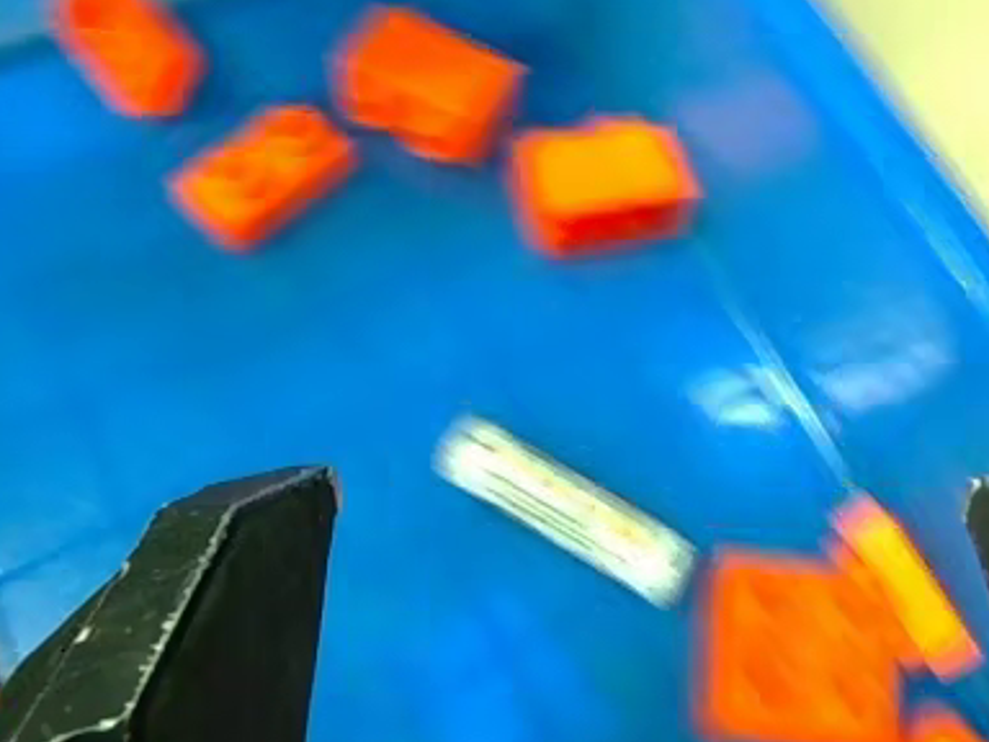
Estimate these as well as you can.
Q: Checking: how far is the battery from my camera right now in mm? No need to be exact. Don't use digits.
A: One hundred eighty-seven millimetres.
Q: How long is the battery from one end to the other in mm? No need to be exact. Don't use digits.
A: Fifty-four millimetres.
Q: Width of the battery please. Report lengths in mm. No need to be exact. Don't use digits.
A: Fourteen millimetres.
